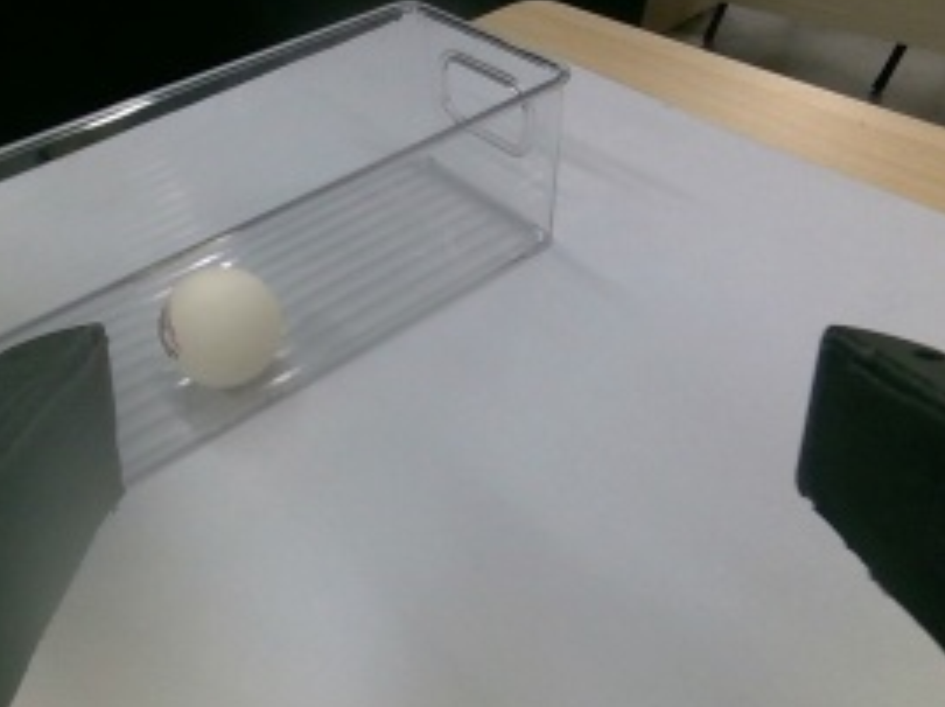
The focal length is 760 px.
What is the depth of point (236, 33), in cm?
87.2
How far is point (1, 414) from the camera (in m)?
0.070
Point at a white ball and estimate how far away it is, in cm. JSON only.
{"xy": [222, 323], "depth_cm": 22.6}
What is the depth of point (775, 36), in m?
1.918
